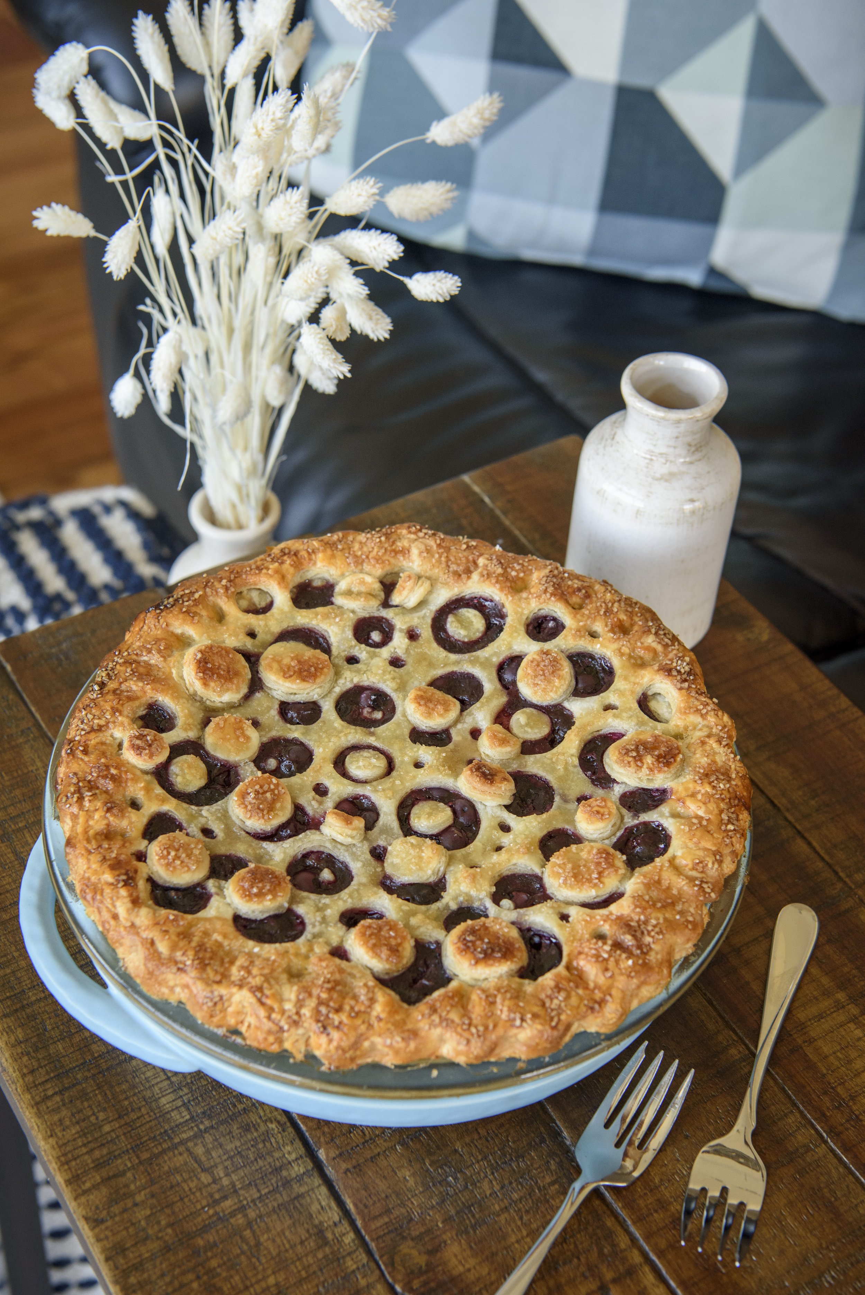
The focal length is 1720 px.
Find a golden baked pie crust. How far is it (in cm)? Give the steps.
Pixel: (307, 965)
Edge pixels: (58, 799), (747, 815)
Size in the image = √((747 − 58)² + (815 − 799)²) = 689 px
Physical size ≈ 24.9 cm
Depth = focal length × physical size / size in the image = 1720 × 24.9 / 689 = 62.2 cm
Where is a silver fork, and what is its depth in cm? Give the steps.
Pixel: (738, 1145)
Edge pixels: (718, 1256), (803, 904)
Size in the image = √((803 − 718)² + (1256 − 904)²) = 362 px
Physical size ≈ 13.0 cm
Depth = focal length × physical size / size in the image = 1720 × 13.0 / 362 = 61.8 cm
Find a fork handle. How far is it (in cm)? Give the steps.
Pixel: (779, 992)
Edge pixels: (745, 1124), (802, 904)
Size in the image = √((802 − 745)² + (1124 − 904)²) = 227 px
Physical size ≈ 8.8 cm
Depth = focal length × physical size / size in the image = 1720 × 8.8 / 227 = 66.7 cm
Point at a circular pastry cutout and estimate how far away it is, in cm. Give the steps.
Pixel: (483, 951)
Edge pixels: (442, 954), (525, 947)
Size in the image = √((525 − 442)² + (954 − 947)²) = 83 px
Physical size ≈ 2.8 cm
Depth = focal length × physical size / size in the image = 1720 × 2.8 / 83 = 58.0 cm
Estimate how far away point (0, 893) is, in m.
0.681
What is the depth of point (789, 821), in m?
0.722
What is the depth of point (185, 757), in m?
0.642
